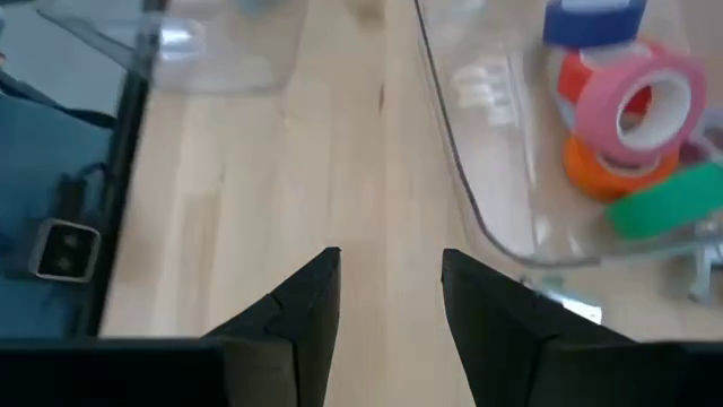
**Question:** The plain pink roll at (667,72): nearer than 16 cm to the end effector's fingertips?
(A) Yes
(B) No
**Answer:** B

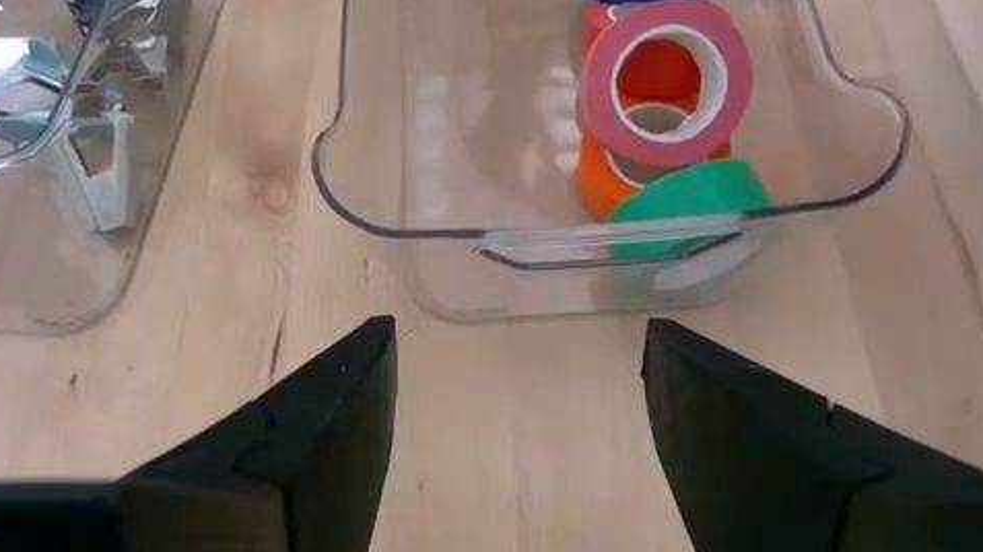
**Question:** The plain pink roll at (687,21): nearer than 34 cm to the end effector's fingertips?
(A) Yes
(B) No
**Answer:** A

